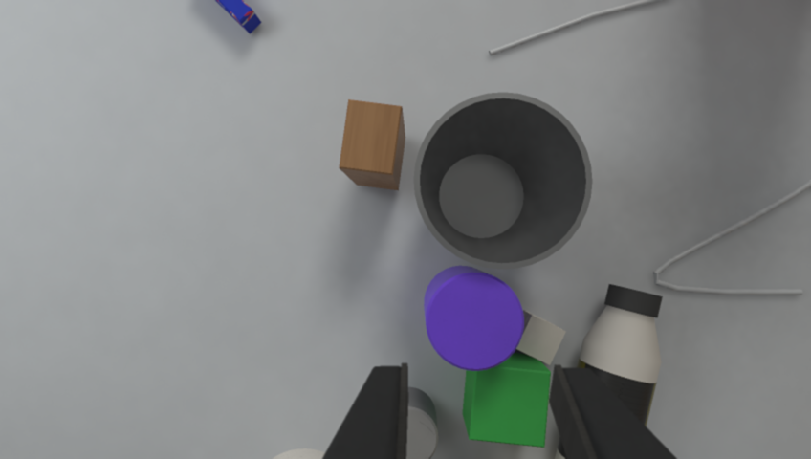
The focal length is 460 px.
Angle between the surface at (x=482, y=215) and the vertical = 90°
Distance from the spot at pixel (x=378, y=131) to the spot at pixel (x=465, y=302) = 9.8 centimeters
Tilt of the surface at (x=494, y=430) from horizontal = 0°
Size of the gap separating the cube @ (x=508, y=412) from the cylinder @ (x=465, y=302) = 0.5 centimeters
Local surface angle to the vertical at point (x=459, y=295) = 90°
